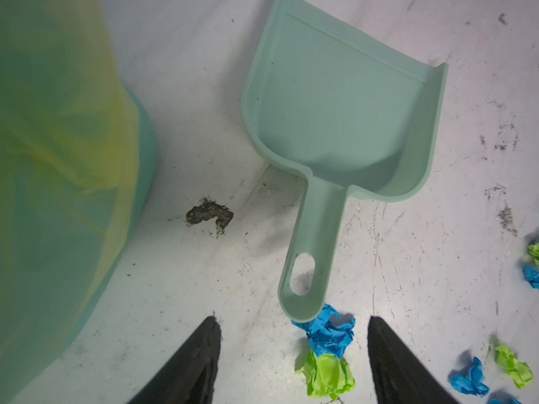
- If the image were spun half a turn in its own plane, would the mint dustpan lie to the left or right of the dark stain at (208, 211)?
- left
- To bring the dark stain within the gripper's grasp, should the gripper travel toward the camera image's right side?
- no
